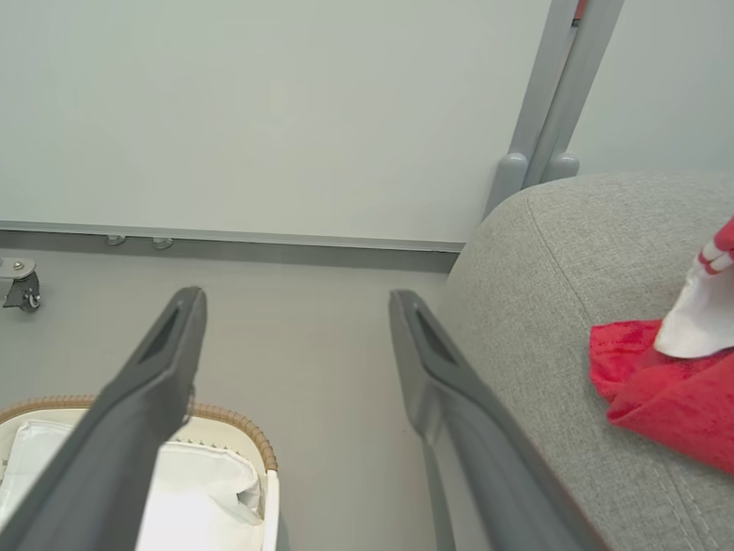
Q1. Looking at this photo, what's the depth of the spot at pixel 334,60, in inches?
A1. 22.9 inches

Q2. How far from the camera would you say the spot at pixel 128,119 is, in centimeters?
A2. 61.1 centimeters

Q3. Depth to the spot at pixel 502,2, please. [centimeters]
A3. 55.8 centimeters

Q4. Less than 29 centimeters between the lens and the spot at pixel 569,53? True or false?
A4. false

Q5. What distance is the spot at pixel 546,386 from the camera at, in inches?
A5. 11.9 inches

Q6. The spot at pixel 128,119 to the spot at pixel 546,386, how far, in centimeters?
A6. 61.5 centimeters

